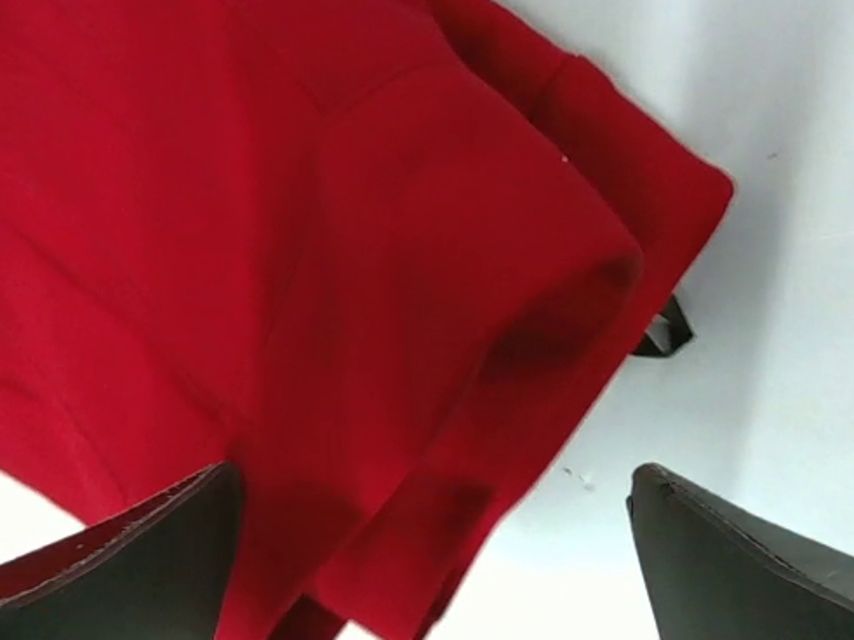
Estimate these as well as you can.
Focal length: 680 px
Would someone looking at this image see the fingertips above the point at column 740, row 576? Yes
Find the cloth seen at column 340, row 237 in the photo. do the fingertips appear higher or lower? Lower
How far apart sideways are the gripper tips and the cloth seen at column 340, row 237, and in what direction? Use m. Left 0.019 m
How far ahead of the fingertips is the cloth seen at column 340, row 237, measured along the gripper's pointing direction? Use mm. 34 mm
